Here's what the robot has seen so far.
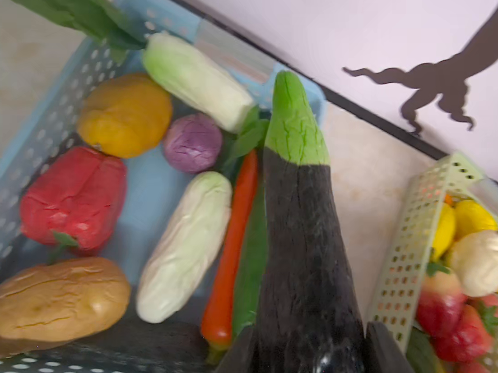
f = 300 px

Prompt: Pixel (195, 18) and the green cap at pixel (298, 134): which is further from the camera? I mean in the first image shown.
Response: pixel (195, 18)

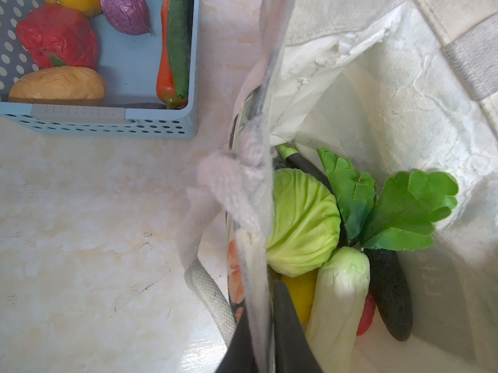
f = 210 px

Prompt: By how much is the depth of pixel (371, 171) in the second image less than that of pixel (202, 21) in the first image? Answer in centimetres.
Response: 9.8 centimeters

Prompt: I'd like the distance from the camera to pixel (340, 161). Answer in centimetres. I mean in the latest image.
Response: around 21.1 centimeters

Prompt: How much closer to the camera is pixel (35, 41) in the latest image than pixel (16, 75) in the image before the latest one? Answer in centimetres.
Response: 6.8 centimeters

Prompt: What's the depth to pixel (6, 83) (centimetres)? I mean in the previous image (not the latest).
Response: around 31.8 centimeters

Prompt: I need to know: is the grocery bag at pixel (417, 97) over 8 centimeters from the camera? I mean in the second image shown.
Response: yes

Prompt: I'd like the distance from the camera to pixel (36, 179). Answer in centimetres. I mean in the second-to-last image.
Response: around 26.5 centimeters

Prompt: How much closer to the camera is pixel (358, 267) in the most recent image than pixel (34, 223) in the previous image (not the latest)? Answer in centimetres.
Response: 6.4 centimeters

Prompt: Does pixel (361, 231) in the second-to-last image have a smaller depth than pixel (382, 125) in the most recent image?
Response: no

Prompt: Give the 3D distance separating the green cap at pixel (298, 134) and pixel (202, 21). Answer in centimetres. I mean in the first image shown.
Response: around 24.1 centimeters

